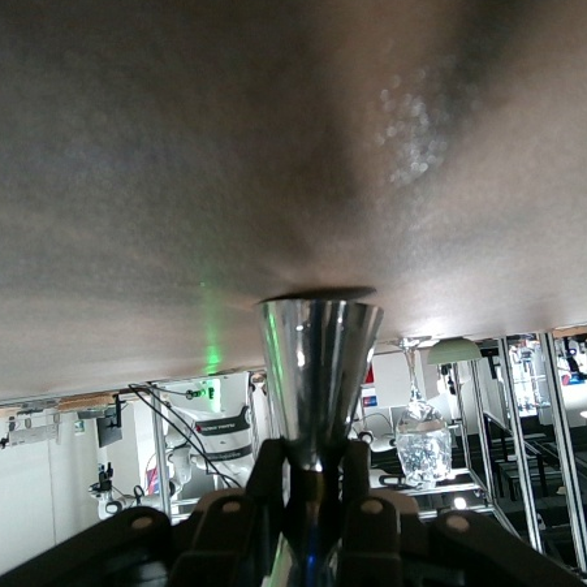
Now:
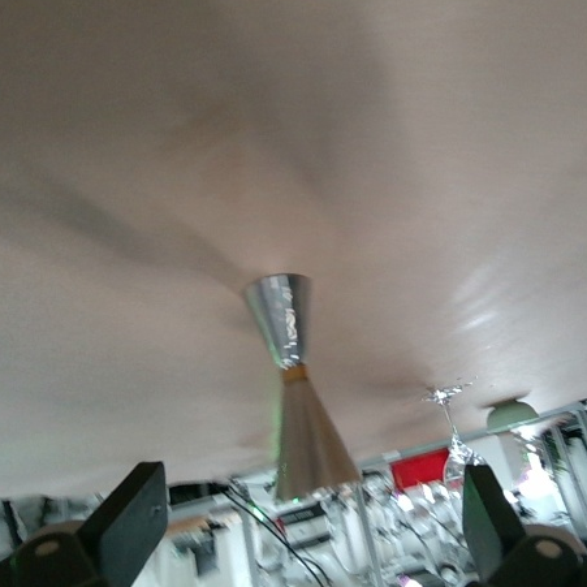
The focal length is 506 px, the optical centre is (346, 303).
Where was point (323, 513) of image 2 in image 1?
[247, 426]
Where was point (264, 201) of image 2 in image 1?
[448, 195]
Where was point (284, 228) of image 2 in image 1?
[426, 238]
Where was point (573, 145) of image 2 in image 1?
out of view
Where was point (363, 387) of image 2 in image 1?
hidden
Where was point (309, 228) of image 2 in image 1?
[470, 240]
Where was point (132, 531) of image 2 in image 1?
on the gripper
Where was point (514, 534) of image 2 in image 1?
on the gripper
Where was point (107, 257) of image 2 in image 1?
out of view
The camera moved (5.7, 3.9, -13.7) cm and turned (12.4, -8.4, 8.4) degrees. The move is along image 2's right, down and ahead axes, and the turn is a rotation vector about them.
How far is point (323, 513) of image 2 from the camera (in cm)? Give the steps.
In image 1: (247, 426)
Lens distortion: small
With the camera's turn undone = (247, 426) rotated by (-12.4, 8.4, -8.4) degrees = (346, 556)
Parallax in y = 556 - 513 = 43 px
Pixels from centre = 556 - 303 = 253 px
Depth = (focal length * move down - pixels from centre * move ahead) / parallax = (506 * 3.9 - 253 * (-13.7)) / 43 = (1973.4 - (-3466.1)) / 43 = 5439.5 / 43 = 126.5 cm
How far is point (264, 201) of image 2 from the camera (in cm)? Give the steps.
In image 1: (448, 195)
Lens distortion: small
With the camera's turn undone = (448, 195) rotated by (-12.4, 8.4, -8.4) degrees = (515, 285)
Parallax in x = 515 - 264 = 251 px
Pixels from centre = 515 - 346 = 169 px
Depth = (focal length * move right - pixels from centre * move ahead) / parallax = (506 * 5.7 - 169 * (-13.7)) / 251 = (2884.2 - (-2315.3)) / 251 = 5199.5 / 251 = 20.7 cm
